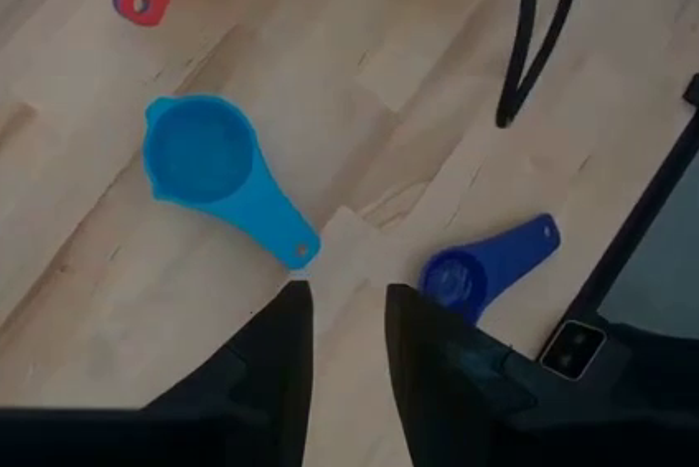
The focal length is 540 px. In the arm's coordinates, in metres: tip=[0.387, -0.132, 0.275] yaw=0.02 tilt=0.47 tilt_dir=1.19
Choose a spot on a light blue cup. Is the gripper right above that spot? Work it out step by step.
Light blue cup: pixel (223, 174)
Going straight down, the gripper lands at: (249, 278)
Offset right in the image ≈ -0.020 m
Offset up in the image ≈ 0.069 m
Image right, in the arm's axes = (cos(yaw), sin(yaw)) = (cos(0.02), sin(0.02)) = (1.000, 0.020)
Image up, in the arm's axes = (-sin(yaw), cos(yaw)) = (-0.020, 1.000)
Move = offset right × image right + offset up × image up = -0.020 × (1.000, 0.020) + 0.069 × (-0.020, 1.000) = (-0.021, 0.069) m
New position = tip + move = (0.387, -0.132) + (-0.021, 0.069) = (0.366, -0.063) m
Length of the move = √((-0.021)² + 0.069²) = 0.072 m
Lined up (within 0.02 m)? 0.072 ≥ 0.02, so no
